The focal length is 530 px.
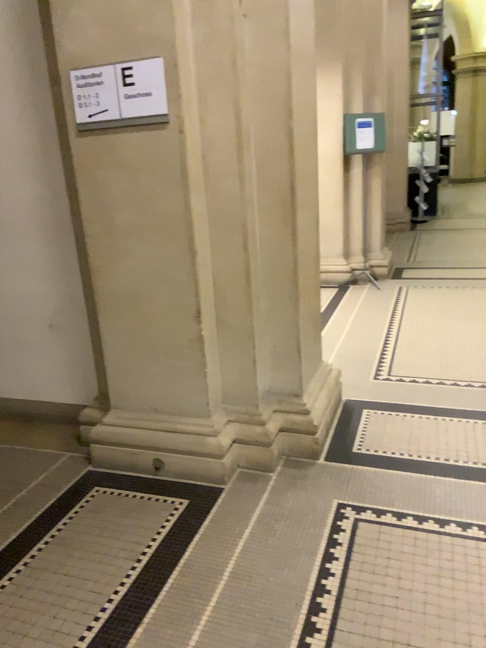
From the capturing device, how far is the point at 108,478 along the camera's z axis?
8.36ft

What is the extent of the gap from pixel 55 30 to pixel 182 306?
1.26m

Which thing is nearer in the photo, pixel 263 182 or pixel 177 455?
pixel 263 182

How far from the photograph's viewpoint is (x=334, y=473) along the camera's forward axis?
2.48 metres

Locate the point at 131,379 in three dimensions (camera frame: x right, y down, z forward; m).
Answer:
(-0.53, 0.30, 2.56)

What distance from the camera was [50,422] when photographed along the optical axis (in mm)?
3152

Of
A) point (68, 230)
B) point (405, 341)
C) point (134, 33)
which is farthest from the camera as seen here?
point (405, 341)

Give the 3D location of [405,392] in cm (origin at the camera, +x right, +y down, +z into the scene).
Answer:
(99, 46, 326)

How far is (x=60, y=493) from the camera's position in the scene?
96.3 inches

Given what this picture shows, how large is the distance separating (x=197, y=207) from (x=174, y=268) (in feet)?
0.94

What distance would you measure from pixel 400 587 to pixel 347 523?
0.36 metres

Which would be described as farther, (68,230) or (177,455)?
(68,230)

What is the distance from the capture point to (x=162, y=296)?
2387 mm

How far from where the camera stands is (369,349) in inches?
157

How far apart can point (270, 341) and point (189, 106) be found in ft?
3.67

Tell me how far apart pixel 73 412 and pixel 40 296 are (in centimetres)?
70

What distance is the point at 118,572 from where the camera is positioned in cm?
194

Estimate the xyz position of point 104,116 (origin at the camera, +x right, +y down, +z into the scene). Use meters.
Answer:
(-0.57, -0.83, 2.21)

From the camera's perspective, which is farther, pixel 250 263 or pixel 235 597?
pixel 250 263

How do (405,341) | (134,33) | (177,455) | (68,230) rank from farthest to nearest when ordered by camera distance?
(405,341)
(68,230)
(177,455)
(134,33)

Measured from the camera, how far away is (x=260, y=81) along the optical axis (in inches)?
88.6

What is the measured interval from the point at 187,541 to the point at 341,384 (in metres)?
1.62

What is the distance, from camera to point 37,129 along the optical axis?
8.87 ft
